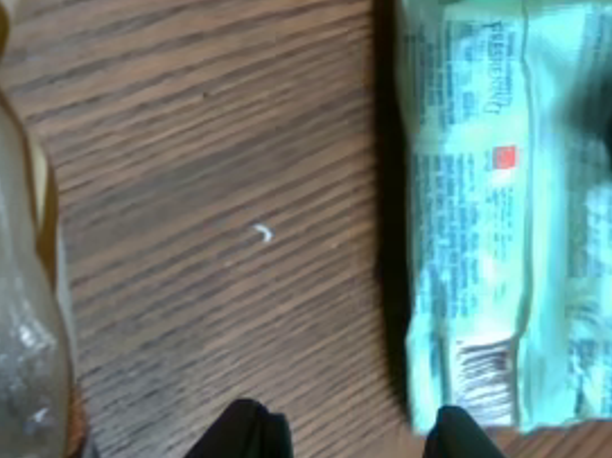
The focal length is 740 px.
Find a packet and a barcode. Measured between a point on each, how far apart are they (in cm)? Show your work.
Packet: at (565, 256), depth ~ 17.9 cm
Barcode: at (486, 391), depth ~ 18.4 cm
Gap in the image plane ~ 3.9 cm
Depth gap = 18.4 - 17.9 = 0.5 cm
Total distance = sqrt(gap in the image plane**2 + depth gap**2) = sqrt(3.9**2 + 0.5**2) = 3.9 cm
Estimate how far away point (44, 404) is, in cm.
12.3
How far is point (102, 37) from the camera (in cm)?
13.7
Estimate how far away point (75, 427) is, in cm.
12.8
